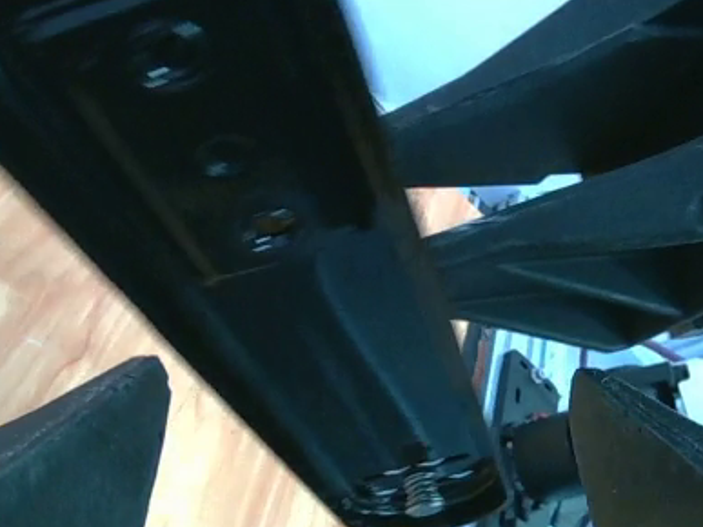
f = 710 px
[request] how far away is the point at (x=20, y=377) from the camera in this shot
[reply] That's 327 mm.
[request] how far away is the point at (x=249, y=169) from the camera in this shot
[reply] That's 73 mm.
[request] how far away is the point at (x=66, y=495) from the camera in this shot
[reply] That's 105 mm.
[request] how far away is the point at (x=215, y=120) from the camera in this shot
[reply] That's 67 mm.
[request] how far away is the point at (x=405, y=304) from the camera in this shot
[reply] That's 93 mm.
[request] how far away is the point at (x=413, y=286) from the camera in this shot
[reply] That's 91 mm.
